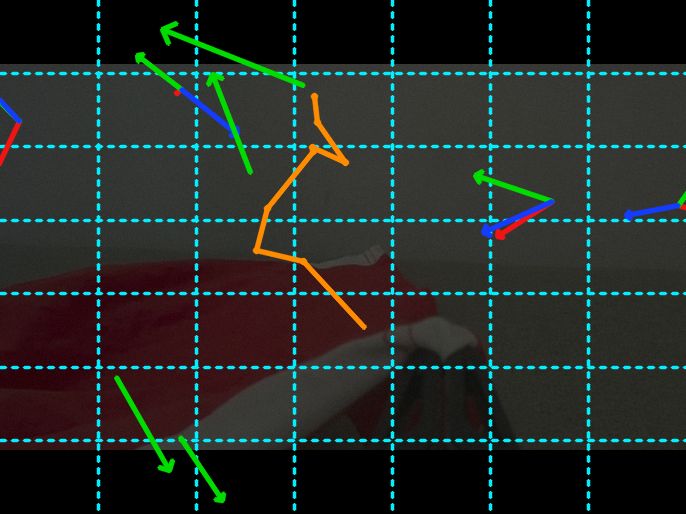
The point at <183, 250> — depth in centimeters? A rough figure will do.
73 centimeters
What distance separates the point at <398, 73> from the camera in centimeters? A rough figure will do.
57 centimeters
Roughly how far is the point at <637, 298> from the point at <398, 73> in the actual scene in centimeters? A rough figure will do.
31 centimeters
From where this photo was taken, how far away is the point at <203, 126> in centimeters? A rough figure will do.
66 centimeters
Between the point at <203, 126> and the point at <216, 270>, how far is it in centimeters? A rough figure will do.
29 centimeters
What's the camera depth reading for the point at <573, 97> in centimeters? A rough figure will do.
52 centimeters
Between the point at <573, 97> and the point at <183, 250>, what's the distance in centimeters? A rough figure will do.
48 centimeters
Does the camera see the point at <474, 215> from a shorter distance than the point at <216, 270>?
No
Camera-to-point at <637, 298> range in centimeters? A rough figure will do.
42 centimeters
